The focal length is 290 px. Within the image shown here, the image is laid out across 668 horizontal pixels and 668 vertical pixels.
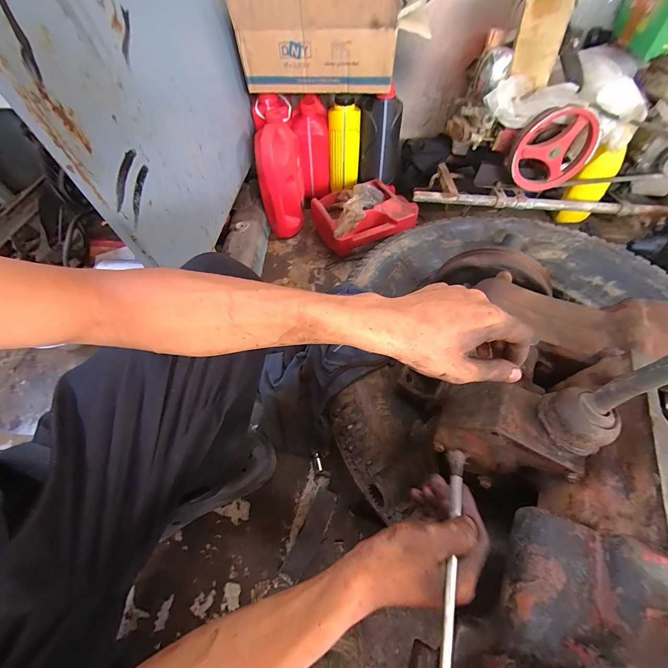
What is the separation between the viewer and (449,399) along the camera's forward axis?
1.178 feet

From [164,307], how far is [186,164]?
1.483 feet

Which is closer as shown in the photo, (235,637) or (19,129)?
(235,637)

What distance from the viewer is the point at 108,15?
0.391 meters

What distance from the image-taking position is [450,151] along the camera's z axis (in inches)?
37.58

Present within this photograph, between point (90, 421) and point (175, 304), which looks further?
point (90, 421)

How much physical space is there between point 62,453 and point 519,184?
1065mm

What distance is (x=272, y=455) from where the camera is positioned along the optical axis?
53.5 centimetres

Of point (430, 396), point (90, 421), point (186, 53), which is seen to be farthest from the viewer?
point (186, 53)

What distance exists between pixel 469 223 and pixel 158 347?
69.3cm

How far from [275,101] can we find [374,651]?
1.163m

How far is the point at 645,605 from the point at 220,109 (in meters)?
1.019

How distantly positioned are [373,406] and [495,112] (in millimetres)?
736

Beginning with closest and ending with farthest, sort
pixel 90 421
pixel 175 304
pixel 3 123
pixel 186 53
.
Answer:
pixel 175 304
pixel 90 421
pixel 3 123
pixel 186 53

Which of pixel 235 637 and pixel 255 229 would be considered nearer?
pixel 235 637

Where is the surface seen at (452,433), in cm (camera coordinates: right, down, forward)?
(13.3, 11.1, 32.6)

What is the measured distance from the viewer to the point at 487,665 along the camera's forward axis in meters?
0.209

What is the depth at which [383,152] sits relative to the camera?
0.868 meters

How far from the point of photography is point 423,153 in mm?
942

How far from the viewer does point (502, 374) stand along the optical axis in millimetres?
250

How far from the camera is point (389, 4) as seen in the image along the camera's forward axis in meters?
0.594

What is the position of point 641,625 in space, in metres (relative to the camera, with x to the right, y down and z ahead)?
(0.211, 0.200, 0.200)

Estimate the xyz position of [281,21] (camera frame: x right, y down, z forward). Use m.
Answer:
(-0.112, -0.664, 0.620)
